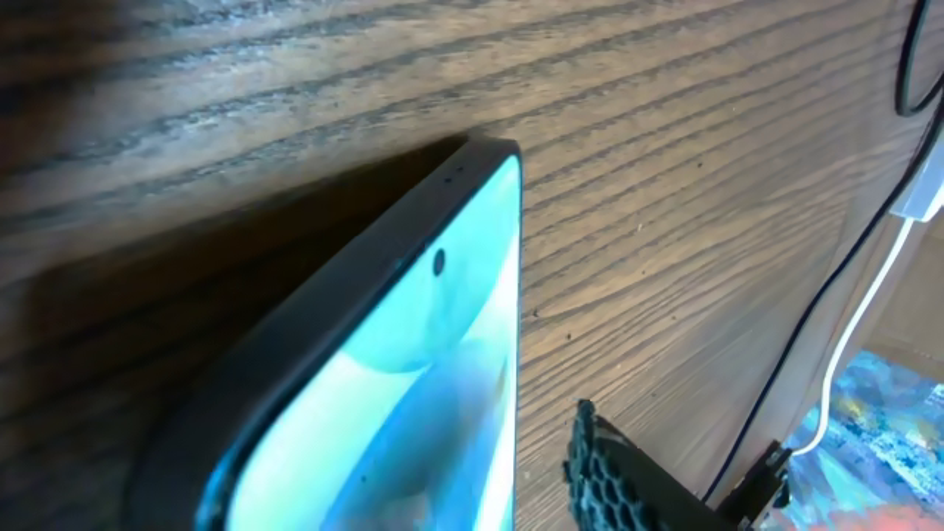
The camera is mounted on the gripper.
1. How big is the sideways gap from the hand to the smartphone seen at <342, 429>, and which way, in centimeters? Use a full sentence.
Relative to the jaws, the side-to-side position of the smartphone seen at <342, 429> is 1.5 cm to the left.
